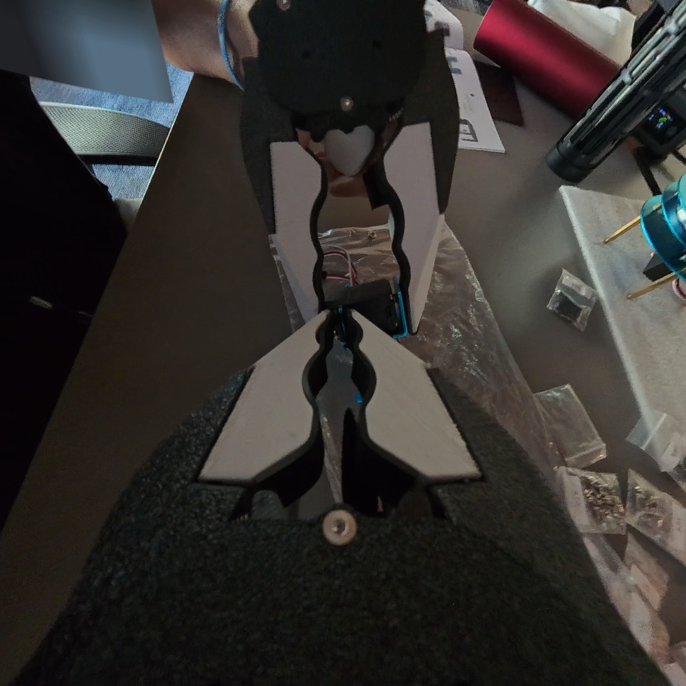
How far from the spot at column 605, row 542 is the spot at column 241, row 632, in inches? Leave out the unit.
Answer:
10.6
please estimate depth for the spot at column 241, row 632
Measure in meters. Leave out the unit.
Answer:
0.040
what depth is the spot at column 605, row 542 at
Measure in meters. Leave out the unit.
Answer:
0.198
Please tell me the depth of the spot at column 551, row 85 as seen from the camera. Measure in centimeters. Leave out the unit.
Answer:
39.8
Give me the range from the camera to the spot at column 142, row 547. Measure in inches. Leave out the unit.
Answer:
2.1
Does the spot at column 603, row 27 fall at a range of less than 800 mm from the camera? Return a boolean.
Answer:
true
